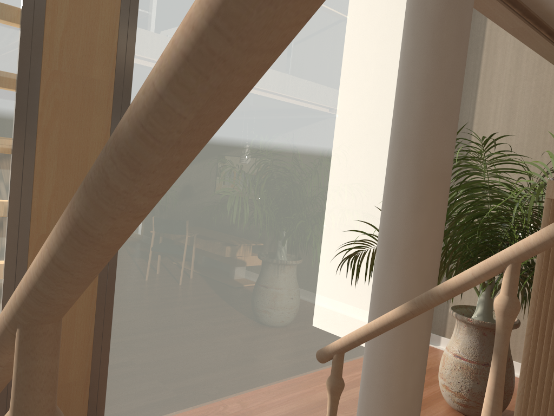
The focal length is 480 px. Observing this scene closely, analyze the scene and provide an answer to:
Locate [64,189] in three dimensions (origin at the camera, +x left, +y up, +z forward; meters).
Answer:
(1.07, 0.09, 2.42)

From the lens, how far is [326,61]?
11.9 feet

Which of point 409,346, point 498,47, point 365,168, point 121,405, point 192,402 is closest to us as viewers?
point 409,346

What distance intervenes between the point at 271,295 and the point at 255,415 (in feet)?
2.68

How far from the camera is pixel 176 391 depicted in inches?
120

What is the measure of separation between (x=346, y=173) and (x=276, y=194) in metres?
0.79

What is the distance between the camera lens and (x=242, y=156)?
318 cm

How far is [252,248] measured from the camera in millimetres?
3347

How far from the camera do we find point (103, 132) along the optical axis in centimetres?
251

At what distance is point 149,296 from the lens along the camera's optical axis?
2835 millimetres

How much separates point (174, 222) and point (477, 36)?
11.9 feet

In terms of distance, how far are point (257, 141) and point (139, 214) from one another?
3.03 metres

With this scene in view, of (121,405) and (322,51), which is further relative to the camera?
(322,51)

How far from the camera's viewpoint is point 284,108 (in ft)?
11.1

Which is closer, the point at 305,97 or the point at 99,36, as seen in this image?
the point at 99,36

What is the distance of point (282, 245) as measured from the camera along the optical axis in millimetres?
3540

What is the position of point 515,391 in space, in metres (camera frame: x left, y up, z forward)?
(-1.99, -1.53, 4.00)

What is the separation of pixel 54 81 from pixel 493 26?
13.3 ft

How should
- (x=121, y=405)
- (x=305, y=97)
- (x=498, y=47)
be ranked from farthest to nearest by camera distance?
(x=498, y=47) > (x=305, y=97) > (x=121, y=405)

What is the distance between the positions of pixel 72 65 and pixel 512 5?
2.11 metres

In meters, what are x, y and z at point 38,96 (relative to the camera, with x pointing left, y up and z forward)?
(1.13, 0.53, 2.28)

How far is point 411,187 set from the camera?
1.45 metres
